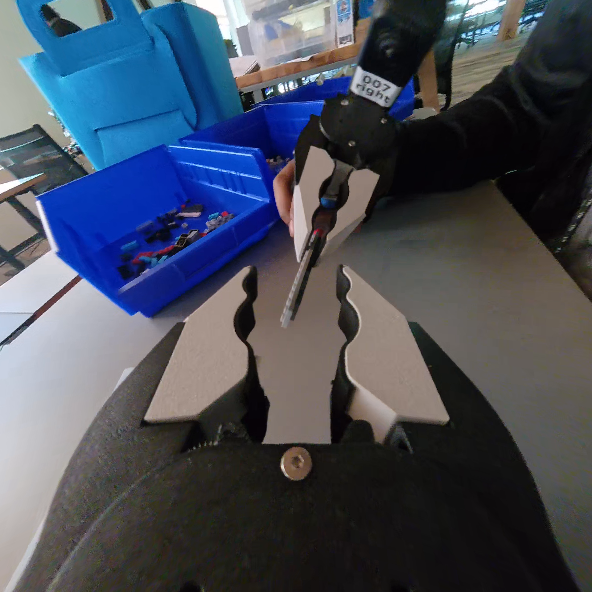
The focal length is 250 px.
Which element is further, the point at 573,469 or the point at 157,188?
the point at 157,188

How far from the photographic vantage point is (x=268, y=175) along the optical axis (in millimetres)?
300

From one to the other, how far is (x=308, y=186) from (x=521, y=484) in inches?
8.31

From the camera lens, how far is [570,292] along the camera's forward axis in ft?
0.64

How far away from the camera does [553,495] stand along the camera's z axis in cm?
12.2

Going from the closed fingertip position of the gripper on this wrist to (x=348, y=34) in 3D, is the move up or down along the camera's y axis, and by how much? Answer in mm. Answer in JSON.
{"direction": "up", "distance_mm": 1199}

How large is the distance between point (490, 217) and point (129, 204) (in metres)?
0.55

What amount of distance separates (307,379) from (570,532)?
14.6cm

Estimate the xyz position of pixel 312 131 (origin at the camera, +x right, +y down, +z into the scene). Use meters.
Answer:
(0.015, -0.147, 0.223)

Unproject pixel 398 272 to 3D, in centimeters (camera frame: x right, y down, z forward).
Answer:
(10.3, -2.4, 25.1)

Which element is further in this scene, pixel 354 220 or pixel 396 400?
pixel 354 220

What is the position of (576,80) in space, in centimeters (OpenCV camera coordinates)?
(27.4, -21.1, 24.3)

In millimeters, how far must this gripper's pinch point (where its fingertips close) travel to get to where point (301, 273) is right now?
38

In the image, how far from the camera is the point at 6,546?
15.4cm

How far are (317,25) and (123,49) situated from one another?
1.27 metres

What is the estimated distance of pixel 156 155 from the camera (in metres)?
0.44

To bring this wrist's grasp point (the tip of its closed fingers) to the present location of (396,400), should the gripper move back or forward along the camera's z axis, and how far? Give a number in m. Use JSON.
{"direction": "back", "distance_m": 0.086}

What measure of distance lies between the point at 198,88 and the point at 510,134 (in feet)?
1.65

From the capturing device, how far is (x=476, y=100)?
0.980 ft

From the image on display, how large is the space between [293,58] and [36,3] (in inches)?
49.70

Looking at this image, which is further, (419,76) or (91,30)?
(419,76)

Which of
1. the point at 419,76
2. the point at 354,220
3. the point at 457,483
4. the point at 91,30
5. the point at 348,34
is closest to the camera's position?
the point at 457,483

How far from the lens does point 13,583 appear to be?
0.14m

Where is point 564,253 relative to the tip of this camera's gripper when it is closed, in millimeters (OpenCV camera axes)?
(243, -22, 73)

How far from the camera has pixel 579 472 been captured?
4.94 inches

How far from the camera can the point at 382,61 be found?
0.18 m

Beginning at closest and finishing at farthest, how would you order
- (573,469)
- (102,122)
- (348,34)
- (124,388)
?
(124,388)
(573,469)
(102,122)
(348,34)
